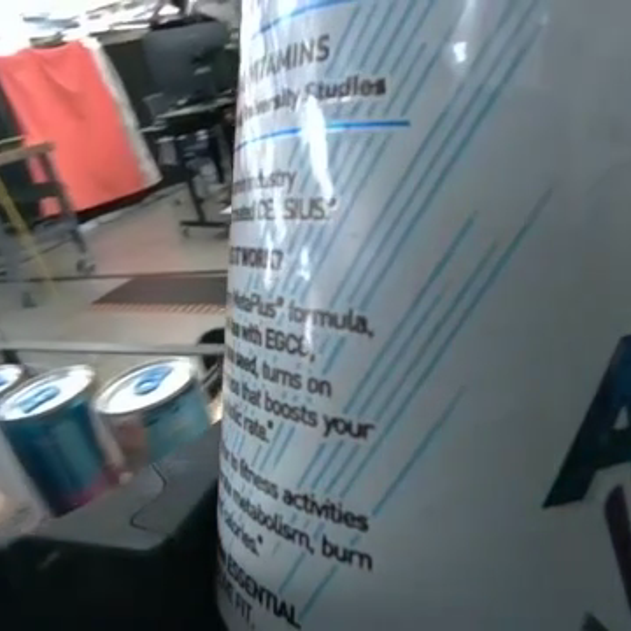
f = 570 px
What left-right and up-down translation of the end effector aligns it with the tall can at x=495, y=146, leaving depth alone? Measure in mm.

right 2 / up 53

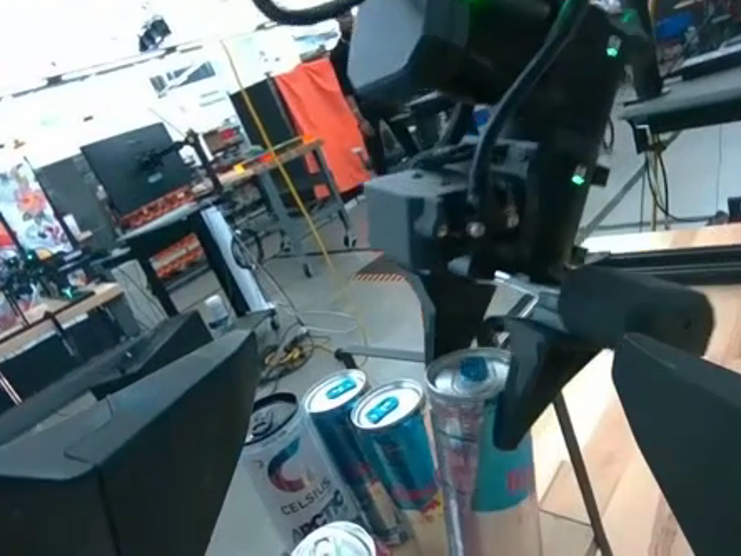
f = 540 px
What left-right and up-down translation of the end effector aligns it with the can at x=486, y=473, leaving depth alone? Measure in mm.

right 40 / down 142

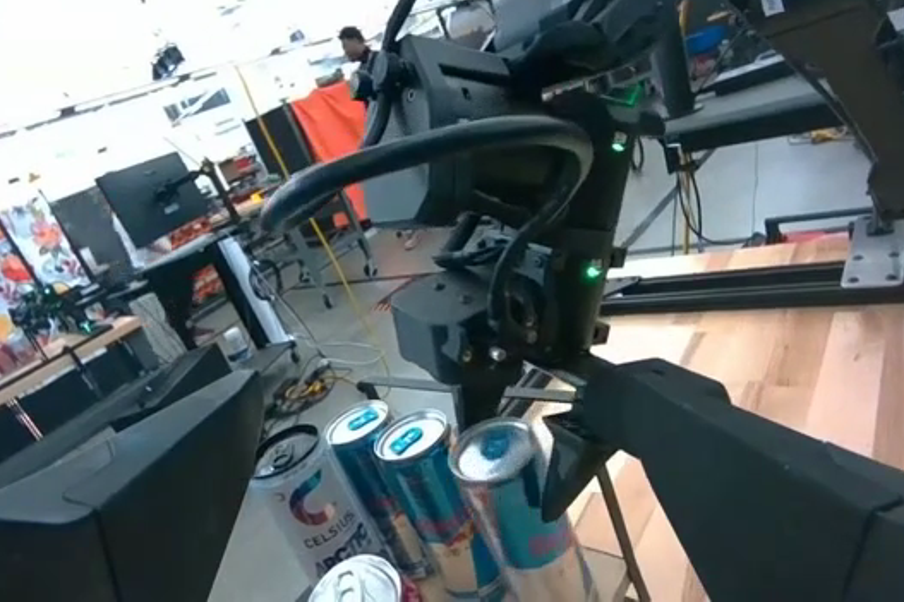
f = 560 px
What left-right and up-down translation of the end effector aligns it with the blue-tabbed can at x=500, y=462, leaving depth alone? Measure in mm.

right 46 / down 132

